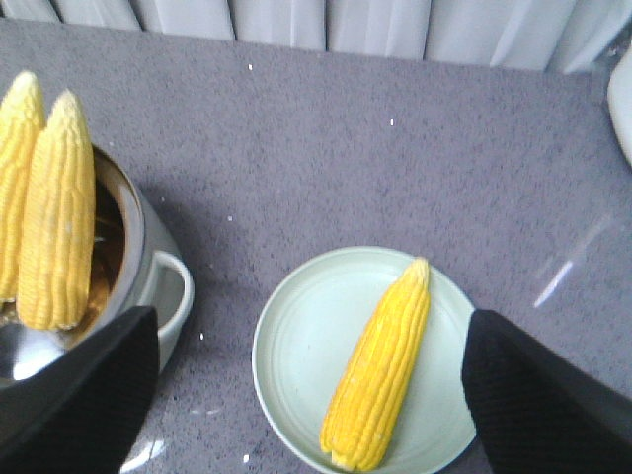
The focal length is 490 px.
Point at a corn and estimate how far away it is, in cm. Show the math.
Location: (360, 419)
Endpoints: (353, 353), (411, 373)
Apparent size = √((411 - 353)² + (373 - 353)²) = 61 px
Actual size ≈ 4.7 cm
Distance = focal length · actual size / apparent size = 490 · 4.7 / 61 = 37.8 cm
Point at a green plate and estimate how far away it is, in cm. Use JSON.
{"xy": [314, 316], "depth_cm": 44.0}
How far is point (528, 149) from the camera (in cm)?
55.6
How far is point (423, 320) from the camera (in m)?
0.406
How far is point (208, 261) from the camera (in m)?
0.482
